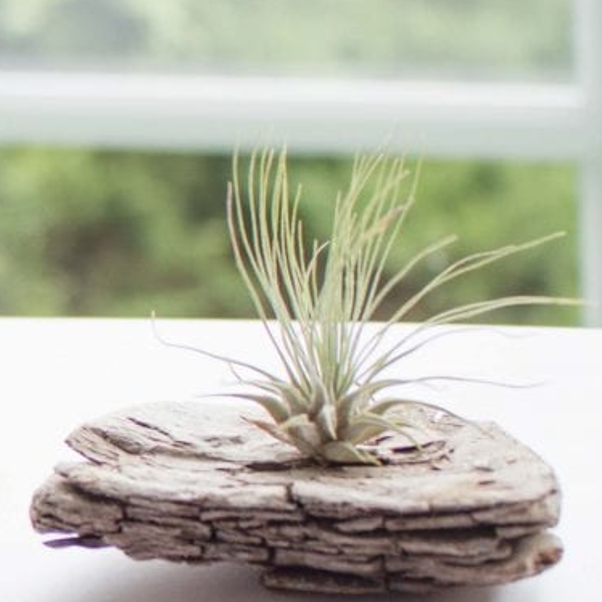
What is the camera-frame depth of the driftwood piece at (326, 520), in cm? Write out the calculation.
Edge pixels: (31, 497), (562, 504)
Real size across the view ≈ 11.8 cm
Size in pixels = sqrt((562 - 31)^2 + (504 - 497)^2) = 531 px
Focal length ≈ 3420 px
Depth = focal length * real size / size in pixels = 3420 * 11.8 / 531 = 76.0 cm
